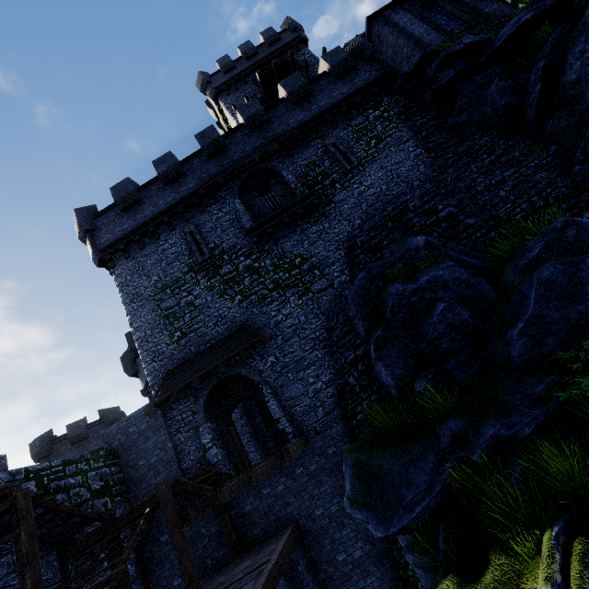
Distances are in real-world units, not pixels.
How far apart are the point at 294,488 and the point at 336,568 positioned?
2773 mm

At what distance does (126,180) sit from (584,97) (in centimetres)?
2257

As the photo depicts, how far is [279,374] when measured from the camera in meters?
13.0

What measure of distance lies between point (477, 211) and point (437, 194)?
1849 mm

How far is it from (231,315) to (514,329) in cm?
1110

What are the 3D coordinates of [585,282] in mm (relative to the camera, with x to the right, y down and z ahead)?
(6823, -269, 6898)

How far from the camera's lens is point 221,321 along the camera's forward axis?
47.2ft

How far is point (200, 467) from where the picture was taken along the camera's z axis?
1238 cm

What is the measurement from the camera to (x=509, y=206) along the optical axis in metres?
12.6

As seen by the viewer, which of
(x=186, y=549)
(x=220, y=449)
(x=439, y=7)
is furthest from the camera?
(x=439, y=7)

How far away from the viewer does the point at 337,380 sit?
12.4 metres

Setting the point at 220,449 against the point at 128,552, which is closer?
the point at 128,552

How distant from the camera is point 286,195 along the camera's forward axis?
16.5 meters

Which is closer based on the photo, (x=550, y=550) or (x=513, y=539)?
(x=550, y=550)

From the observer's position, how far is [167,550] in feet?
37.7

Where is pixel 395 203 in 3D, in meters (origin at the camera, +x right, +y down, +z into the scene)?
(4.90, -4.41, 14.32)

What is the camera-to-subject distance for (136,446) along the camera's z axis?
13.1 m

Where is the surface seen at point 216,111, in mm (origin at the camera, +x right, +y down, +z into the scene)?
(-7938, -18648, 30062)

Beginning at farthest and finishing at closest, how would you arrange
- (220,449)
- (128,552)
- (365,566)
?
(220,449) > (365,566) > (128,552)

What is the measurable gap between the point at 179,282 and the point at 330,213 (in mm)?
8701

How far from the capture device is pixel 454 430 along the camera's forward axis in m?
6.59

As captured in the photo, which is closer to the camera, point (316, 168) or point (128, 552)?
point (128, 552)

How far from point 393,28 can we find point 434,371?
21494 millimetres
